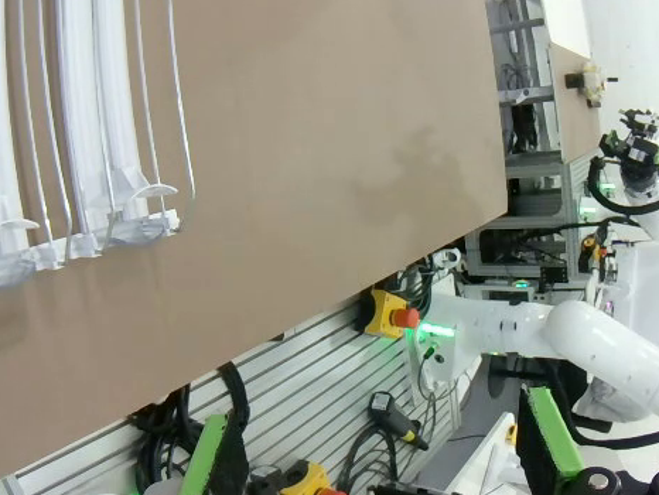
the spot at pixel <228, 327> observed depth: 518mm
farthest of the spot at pixel <615, 142> and the spot at pixel <272, 37>: the spot at pixel <615, 142>
depth at the spot at pixel <78, 211>: 386mm
